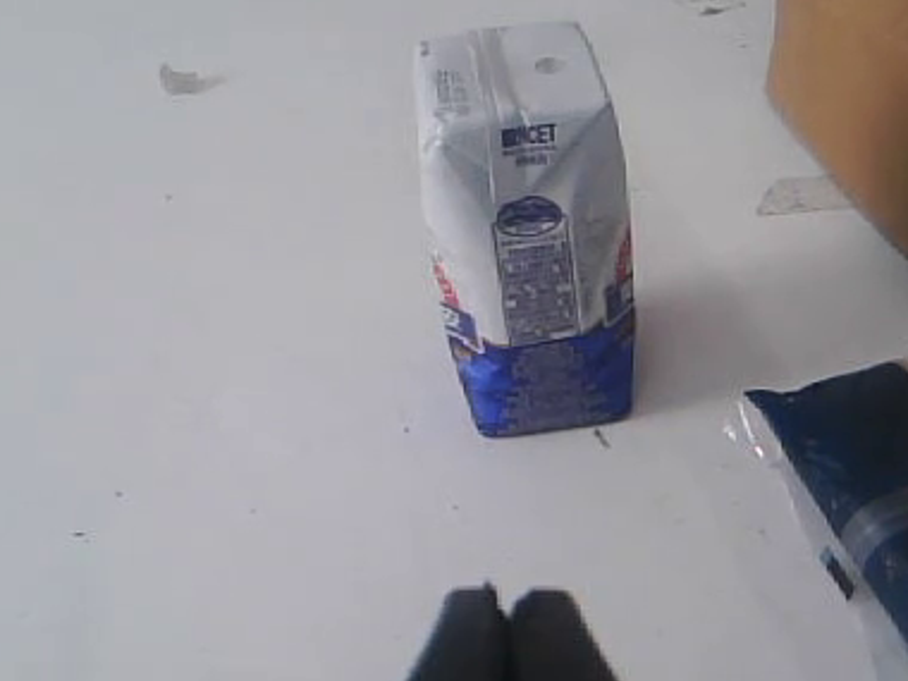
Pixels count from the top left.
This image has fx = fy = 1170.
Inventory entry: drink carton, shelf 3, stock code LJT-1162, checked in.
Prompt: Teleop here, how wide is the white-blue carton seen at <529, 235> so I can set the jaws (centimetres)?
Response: 5.0 centimeters

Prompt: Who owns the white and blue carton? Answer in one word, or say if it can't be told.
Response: Unknown

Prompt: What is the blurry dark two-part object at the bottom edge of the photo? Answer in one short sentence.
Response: It looks like the tips of the gripper's jaws.

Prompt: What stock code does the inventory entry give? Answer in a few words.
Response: LJT-1162

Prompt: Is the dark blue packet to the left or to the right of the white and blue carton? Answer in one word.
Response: Right

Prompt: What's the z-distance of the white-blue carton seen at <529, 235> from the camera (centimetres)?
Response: 28.3 centimeters

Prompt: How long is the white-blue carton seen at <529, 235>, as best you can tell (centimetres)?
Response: 10.8 centimeters

